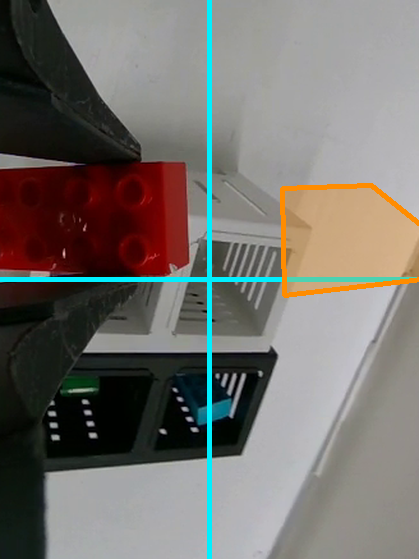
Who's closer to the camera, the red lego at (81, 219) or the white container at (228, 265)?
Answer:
red lego
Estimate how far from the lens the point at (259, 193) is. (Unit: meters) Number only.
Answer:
0.405
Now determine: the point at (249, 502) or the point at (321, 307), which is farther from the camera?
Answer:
point at (249, 502)
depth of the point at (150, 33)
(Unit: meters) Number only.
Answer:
0.372
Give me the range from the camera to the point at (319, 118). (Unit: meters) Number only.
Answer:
0.464
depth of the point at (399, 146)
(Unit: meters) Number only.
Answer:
0.516
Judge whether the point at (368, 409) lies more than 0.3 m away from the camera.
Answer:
yep
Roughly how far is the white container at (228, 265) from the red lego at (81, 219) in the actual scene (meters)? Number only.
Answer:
0.309
